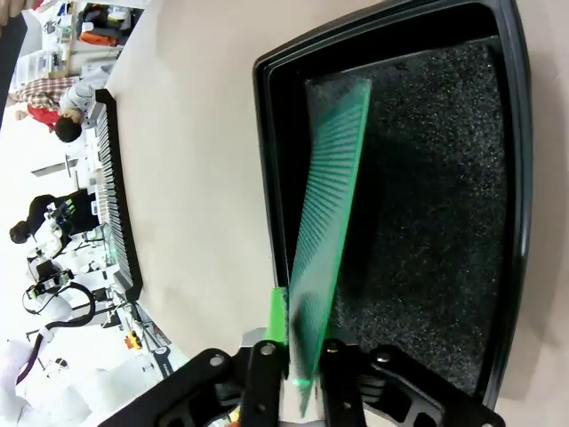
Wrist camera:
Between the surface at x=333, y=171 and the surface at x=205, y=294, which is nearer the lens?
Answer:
The surface at x=333, y=171
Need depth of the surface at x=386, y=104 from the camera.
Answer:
Around 13.5 cm
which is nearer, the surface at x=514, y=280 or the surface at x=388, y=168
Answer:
The surface at x=514, y=280
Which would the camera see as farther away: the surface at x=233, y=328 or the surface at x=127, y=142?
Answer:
The surface at x=127, y=142
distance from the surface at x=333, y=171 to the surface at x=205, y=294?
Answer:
Around 28.9 cm
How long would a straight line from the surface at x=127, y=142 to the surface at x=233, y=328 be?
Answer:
Around 42.8 cm
